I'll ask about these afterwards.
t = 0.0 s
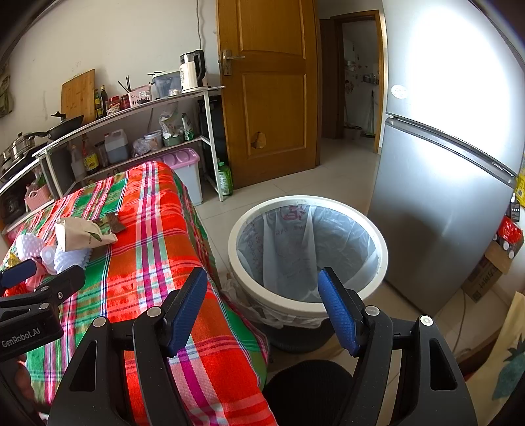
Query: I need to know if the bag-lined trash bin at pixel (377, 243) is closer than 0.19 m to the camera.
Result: no
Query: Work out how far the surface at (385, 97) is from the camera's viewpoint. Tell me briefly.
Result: About 1.65 m from the camera.
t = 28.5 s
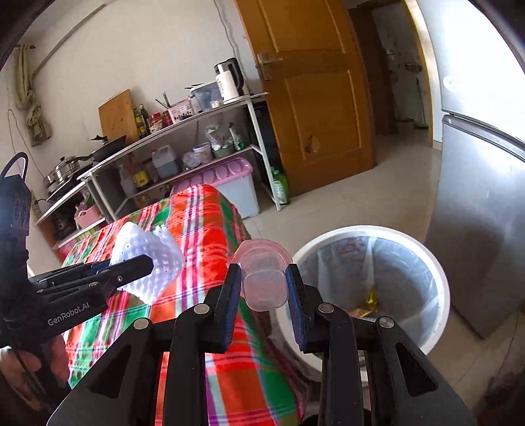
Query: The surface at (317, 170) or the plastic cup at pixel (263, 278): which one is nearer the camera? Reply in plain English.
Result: The plastic cup at pixel (263, 278), by the look of it.
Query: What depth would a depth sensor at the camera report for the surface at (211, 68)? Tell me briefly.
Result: Somewhere near 1.10 m.
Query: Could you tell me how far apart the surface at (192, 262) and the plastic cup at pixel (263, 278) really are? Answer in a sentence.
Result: They're about 0.20 m apart.
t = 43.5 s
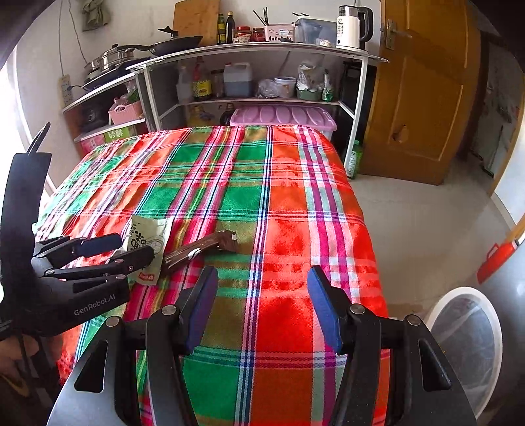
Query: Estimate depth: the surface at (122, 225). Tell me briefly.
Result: 0.20 m or so.
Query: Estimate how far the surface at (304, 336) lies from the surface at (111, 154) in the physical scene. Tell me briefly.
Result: Just about 0.48 m.
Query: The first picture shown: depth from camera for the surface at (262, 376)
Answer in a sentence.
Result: It's roughly 0.15 m from the lens.
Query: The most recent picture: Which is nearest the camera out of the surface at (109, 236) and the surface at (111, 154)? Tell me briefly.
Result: Looks like the surface at (109, 236).
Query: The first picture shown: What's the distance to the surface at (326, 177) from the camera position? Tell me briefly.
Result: Around 1.54 m.
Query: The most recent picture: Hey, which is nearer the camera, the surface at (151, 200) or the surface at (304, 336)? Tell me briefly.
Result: The surface at (304, 336).
